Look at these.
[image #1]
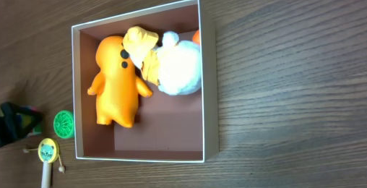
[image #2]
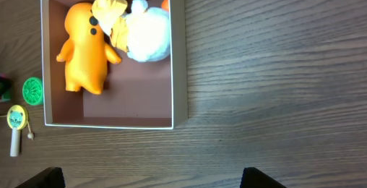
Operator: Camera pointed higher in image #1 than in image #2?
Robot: yes
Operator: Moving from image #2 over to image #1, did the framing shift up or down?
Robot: up
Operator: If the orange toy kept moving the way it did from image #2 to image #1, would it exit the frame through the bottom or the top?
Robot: the bottom
